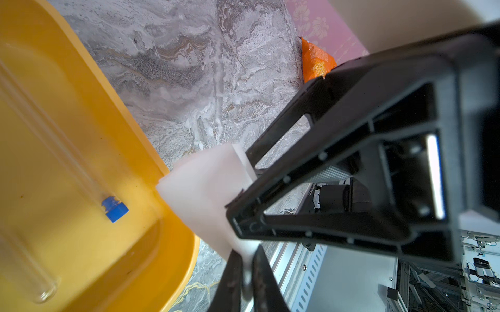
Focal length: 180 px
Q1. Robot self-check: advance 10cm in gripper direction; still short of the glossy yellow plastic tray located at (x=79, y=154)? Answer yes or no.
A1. no

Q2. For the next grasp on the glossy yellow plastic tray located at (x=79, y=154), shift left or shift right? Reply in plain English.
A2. The lateral correction needed for the glossy yellow plastic tray located at (x=79, y=154) is to the left.

